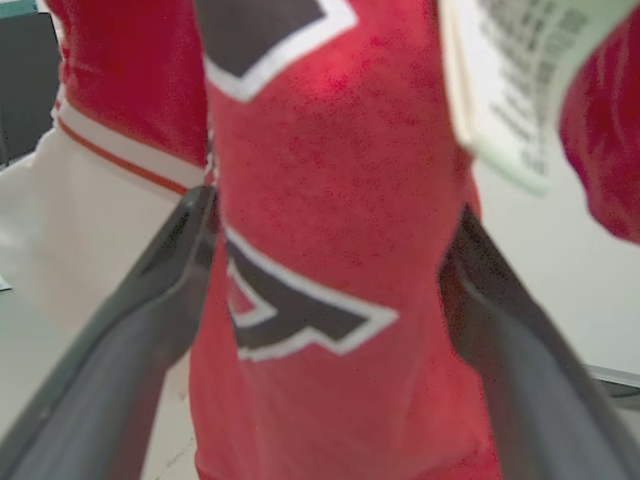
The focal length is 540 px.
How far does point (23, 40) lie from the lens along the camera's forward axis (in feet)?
5.984

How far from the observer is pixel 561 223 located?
0.620 meters

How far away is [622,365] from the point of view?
0.680m

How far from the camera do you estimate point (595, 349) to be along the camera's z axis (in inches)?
26.83

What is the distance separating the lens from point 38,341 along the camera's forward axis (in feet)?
3.237

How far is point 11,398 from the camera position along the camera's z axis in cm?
87.0

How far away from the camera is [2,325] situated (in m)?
1.039

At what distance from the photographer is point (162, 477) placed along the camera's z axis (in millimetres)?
712
